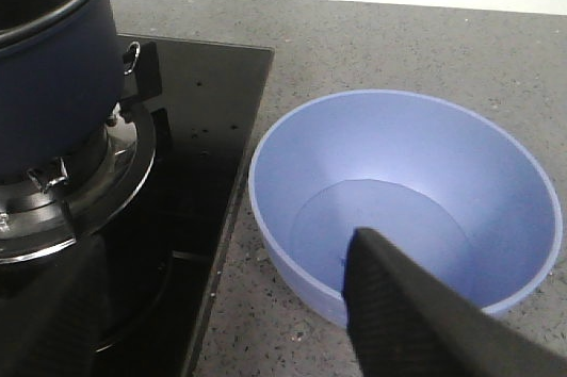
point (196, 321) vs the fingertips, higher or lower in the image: Lower
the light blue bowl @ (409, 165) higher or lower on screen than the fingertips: Higher
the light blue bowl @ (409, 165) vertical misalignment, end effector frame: Down 7.0 cm
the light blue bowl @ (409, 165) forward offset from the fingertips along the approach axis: 20.5 cm
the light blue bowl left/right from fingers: Right 11.7 cm
